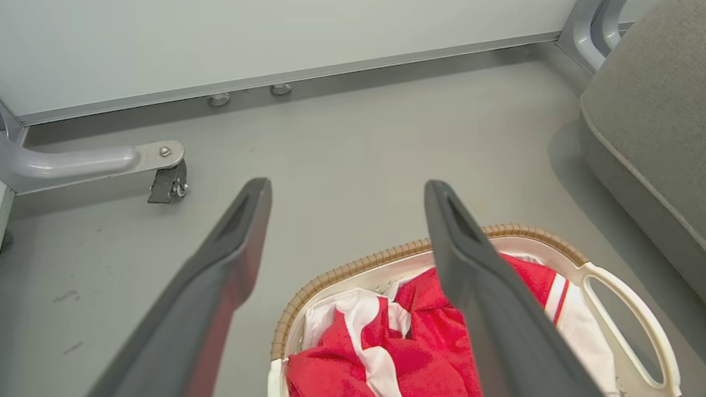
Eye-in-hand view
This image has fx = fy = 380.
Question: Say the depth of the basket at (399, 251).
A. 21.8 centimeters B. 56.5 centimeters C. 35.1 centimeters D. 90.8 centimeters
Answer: C

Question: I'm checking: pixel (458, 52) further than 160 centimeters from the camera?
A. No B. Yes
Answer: A

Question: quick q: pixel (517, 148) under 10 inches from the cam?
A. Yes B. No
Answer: B

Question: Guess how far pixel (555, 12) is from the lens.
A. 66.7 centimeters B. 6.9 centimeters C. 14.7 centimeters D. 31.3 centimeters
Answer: A

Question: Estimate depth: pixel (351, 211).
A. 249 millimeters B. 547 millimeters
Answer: B

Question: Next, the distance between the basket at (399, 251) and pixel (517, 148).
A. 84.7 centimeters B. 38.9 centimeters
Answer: B

